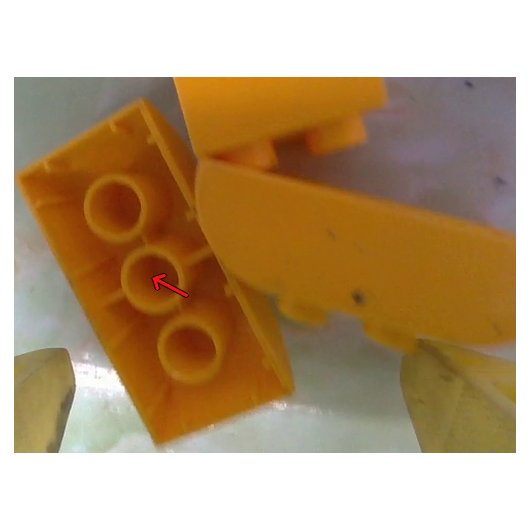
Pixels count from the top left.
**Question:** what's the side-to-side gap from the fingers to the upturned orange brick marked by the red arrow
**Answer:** Left: 1.8 centimeters.

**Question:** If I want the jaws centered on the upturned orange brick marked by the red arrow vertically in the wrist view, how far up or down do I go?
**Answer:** Up: 2.2 centimeters.

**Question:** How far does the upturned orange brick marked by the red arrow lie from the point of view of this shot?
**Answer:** Roughly 8.5 centimeters.

